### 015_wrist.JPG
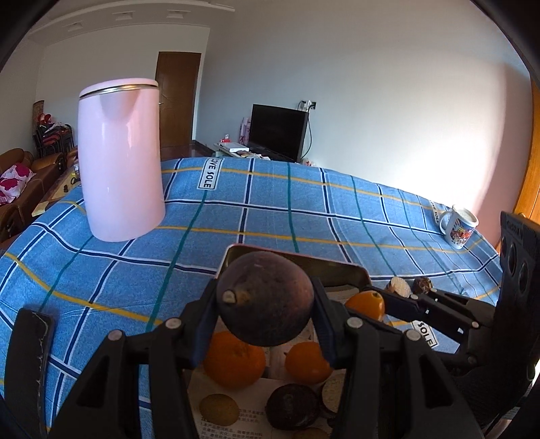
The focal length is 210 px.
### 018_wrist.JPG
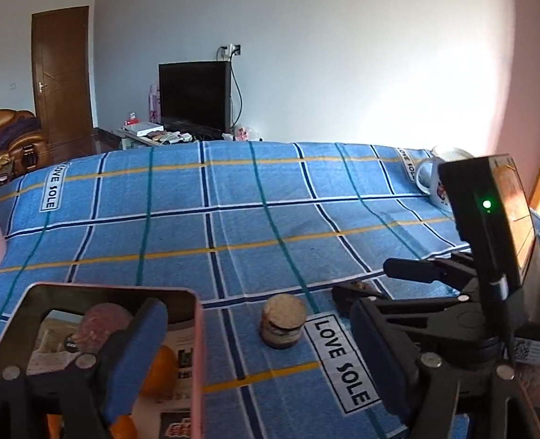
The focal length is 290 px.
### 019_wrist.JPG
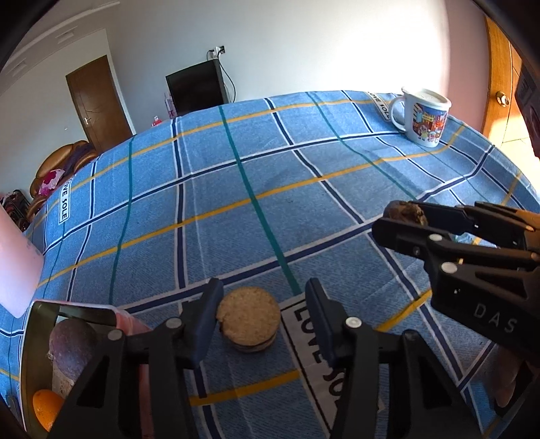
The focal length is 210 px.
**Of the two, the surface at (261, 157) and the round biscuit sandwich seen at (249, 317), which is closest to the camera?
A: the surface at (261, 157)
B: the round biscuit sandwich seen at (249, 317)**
B: the round biscuit sandwich seen at (249, 317)

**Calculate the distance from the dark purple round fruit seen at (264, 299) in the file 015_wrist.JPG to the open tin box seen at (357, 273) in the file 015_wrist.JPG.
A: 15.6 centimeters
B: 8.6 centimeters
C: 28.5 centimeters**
A: 15.6 centimeters

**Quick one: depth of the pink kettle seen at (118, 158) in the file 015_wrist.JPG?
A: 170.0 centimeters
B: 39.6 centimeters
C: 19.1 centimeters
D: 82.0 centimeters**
C: 19.1 centimeters

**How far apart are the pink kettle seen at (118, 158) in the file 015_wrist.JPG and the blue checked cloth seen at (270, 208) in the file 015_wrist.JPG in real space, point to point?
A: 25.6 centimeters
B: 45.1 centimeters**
A: 25.6 centimeters

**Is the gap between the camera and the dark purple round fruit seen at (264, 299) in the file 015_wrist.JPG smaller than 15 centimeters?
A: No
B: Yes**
B: Yes

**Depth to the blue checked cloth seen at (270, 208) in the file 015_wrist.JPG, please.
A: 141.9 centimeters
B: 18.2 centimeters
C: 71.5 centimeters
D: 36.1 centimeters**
D: 36.1 centimeters

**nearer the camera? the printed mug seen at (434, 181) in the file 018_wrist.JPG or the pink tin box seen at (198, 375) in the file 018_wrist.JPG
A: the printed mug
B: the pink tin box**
B: the pink tin box

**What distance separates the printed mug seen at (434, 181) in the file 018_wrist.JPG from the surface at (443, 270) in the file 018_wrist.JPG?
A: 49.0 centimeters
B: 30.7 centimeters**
B: 30.7 centimeters

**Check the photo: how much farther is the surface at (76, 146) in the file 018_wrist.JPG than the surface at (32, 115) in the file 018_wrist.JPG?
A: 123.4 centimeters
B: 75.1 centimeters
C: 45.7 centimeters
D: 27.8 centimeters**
B: 75.1 centimeters

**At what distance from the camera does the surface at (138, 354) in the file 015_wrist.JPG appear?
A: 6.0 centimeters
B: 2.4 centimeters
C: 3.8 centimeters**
A: 6.0 centimeters

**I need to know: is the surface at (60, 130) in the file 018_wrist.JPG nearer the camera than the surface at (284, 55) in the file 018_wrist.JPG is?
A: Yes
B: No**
B: No

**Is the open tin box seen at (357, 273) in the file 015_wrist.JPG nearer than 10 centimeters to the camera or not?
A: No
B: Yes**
A: No

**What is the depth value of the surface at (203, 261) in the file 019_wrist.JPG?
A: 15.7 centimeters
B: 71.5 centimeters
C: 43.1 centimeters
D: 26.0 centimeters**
A: 15.7 centimeters

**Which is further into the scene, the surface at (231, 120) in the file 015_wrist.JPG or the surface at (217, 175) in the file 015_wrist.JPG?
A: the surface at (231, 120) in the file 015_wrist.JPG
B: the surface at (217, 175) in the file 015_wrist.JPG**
A: the surface at (231, 120) in the file 015_wrist.JPG

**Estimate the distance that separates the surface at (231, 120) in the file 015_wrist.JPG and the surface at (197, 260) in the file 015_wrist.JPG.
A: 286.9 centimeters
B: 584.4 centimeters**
A: 286.9 centimeters

